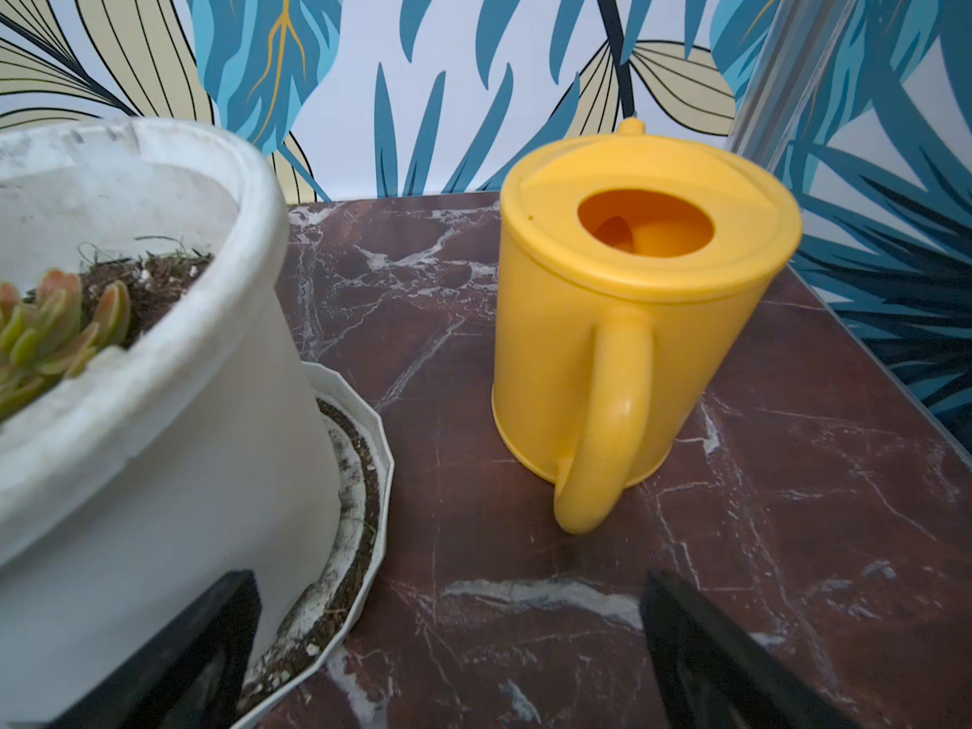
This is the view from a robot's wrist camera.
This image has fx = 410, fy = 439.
[request] How much left-right adjustment before the fingers are lined up with the orange-tipped succulent?
A) right 11.6 cm B) left 11.6 cm
[reply] B
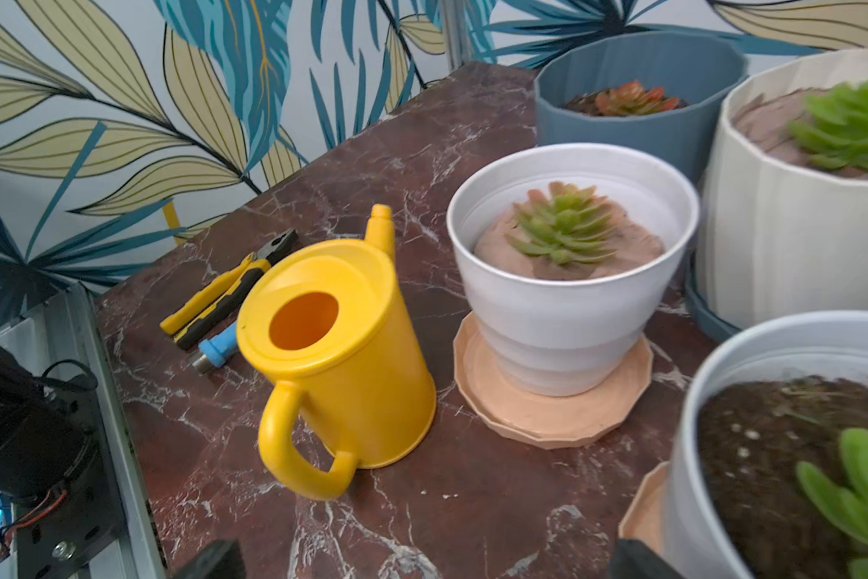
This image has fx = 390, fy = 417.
[request] How much left-right adjustment before the fingers are lined up with the soil at (770, 425)?
A) left 13.7 cm B) right 13.7 cm
[reply] B
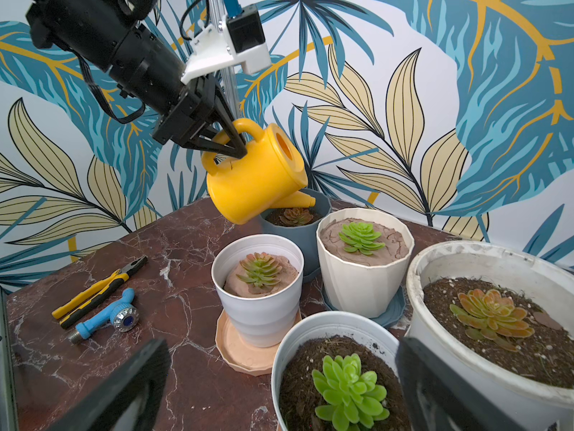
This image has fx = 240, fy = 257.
[request] How much left-right adjustment before the fingers are lined up with the yellow watering can?
A) left 3.5 cm B) right 3.5 cm
[reply] A
